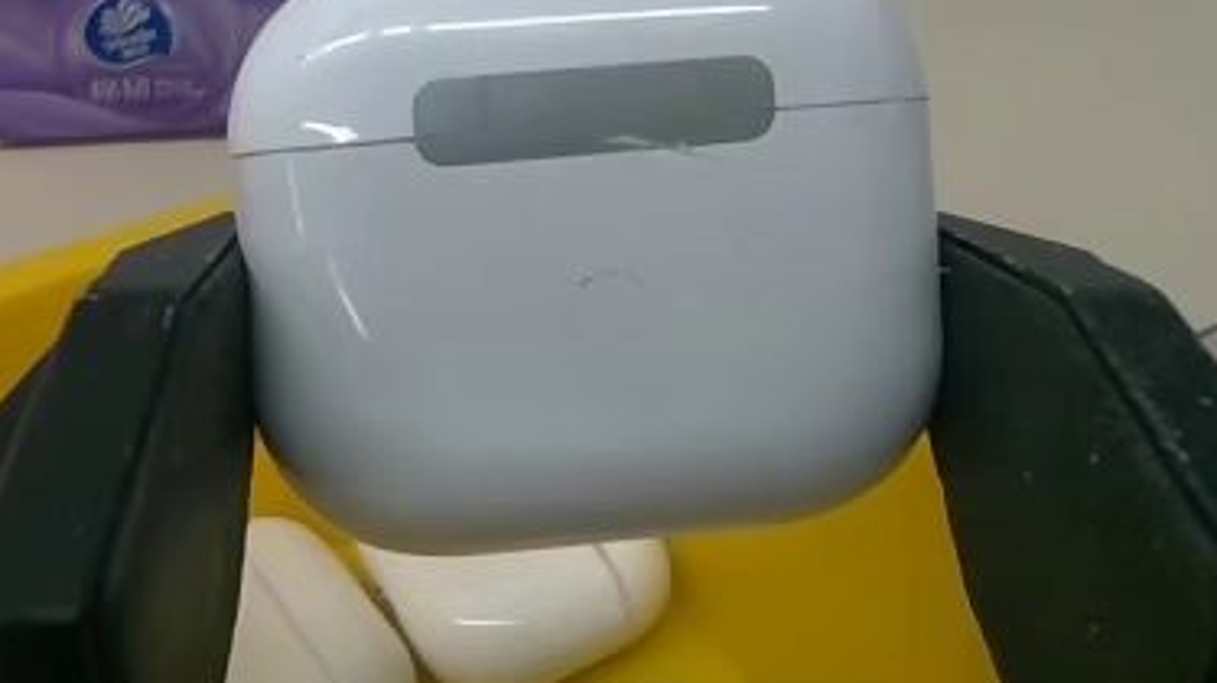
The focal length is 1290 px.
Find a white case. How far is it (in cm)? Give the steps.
Location: (587, 226)
Opposite edges: (252, 269), (933, 212)
Size in the image = sqrt((933 - 252)**2 + (269 - 212)**2) = 683 px
Real size ~ 4.8 cm
Distance = focal length * real size / size in the image = 1290 * 4.8 / 683 = 9.1 cm
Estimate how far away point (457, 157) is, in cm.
8.8
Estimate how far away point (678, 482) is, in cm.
8.7
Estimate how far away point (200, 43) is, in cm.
37.8
